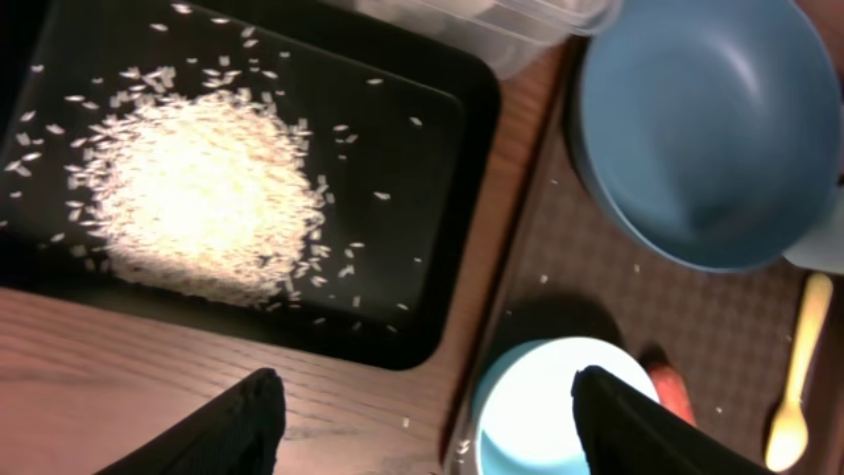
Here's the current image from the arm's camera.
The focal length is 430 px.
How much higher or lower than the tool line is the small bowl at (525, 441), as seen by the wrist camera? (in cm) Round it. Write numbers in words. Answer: down by eighteen centimetres
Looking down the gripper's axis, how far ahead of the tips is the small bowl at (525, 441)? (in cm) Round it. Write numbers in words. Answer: thirteen centimetres
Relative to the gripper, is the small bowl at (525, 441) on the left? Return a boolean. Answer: false
